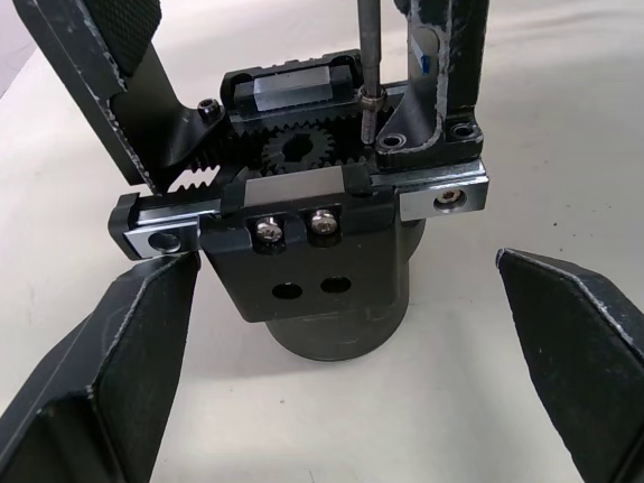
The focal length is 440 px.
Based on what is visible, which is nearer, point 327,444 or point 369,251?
point 369,251

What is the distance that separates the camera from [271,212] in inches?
3.08

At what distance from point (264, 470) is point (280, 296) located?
53 millimetres

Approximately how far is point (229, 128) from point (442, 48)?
5.6cm

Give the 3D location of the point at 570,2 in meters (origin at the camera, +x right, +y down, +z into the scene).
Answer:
(0.134, -0.129, 0.235)

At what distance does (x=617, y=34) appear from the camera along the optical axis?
0.208m

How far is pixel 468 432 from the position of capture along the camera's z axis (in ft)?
0.361

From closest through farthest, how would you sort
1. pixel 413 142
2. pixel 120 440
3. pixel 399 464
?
pixel 120 440 < pixel 413 142 < pixel 399 464

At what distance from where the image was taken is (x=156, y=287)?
7.9 centimetres

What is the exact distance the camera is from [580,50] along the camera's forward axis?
0.674 ft

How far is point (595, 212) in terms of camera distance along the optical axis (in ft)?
0.474

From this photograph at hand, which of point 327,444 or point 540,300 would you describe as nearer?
point 540,300

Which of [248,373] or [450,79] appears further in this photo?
[248,373]

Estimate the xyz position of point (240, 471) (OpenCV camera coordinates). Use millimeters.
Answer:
(-21, 60, 114)

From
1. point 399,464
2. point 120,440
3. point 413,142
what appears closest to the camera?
point 120,440

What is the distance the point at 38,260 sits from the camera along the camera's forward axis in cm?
17.8

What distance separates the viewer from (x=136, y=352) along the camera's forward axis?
67 mm

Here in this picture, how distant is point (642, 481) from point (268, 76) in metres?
0.105

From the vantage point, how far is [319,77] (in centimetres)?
10.5

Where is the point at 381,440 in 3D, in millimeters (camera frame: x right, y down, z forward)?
(15, 51, 113)

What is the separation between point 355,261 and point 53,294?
0.135 meters

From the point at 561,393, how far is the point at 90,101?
0.096m

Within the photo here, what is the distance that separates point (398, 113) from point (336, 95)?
0.021m
